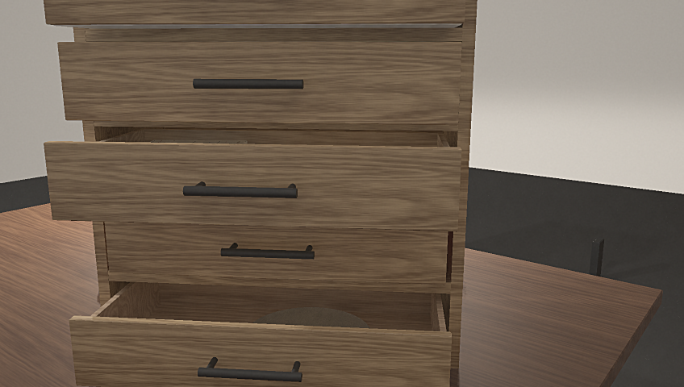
- Give the depth of point (429,318) relative to the camera.
- 0.965m from the camera.
- which one is more distant point (240,289) or point (127,364)
- Point (240,289) is the more distant one.
- Find out if point (116,362) is farther than 0.33m from the camera
(yes/no)
- Yes
- Let me know the depth of point (419,161).
- The camera is 0.654m from point (419,161).
- Need the farther of point (629,318) and point (139,92) from the camera.
- Looks like point (629,318).
